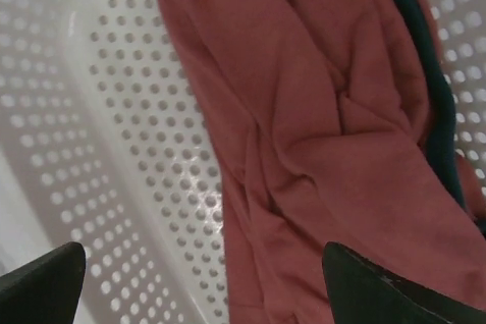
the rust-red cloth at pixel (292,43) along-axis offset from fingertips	10.9 centimetres
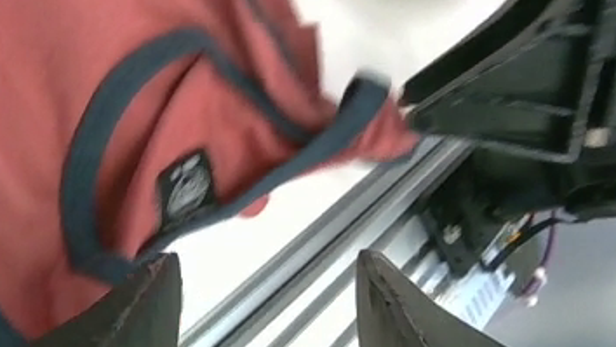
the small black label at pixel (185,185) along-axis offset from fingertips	14.1 centimetres
